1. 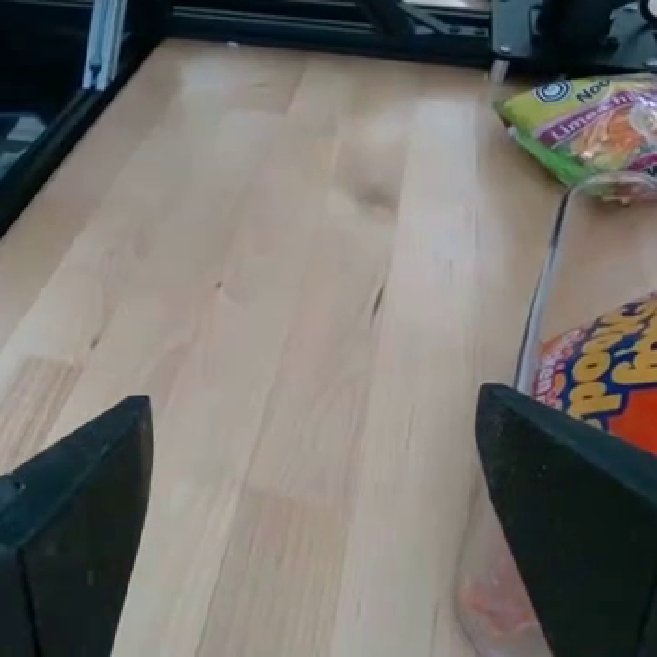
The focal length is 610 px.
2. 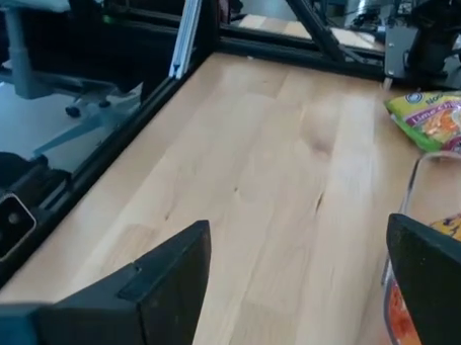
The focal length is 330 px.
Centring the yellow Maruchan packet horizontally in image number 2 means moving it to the left.
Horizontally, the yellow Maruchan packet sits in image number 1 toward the right.
